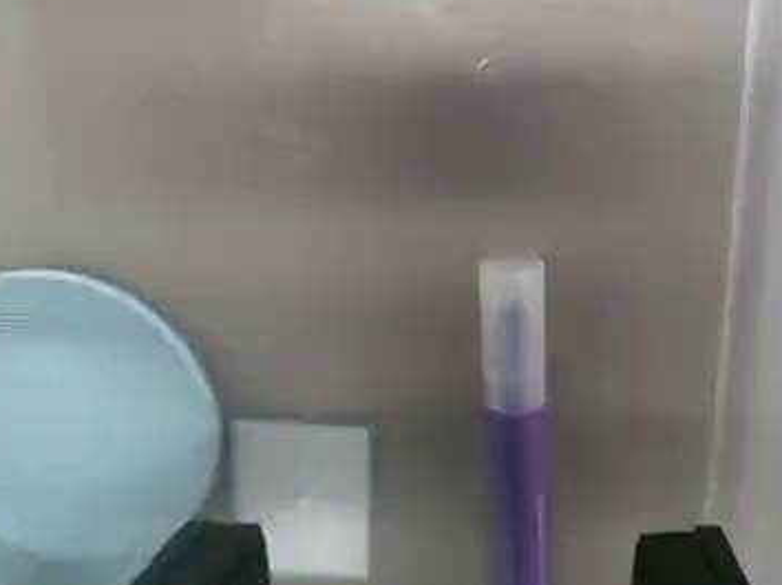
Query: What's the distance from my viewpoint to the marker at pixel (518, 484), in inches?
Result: 8.9 inches
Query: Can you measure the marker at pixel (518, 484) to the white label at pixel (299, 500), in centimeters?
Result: 5.9 centimeters
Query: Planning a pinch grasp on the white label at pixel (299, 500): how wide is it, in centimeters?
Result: 3.7 centimeters
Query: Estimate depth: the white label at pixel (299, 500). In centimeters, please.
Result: 22.9 centimeters
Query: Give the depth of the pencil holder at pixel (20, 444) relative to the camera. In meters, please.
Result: 0.227 meters
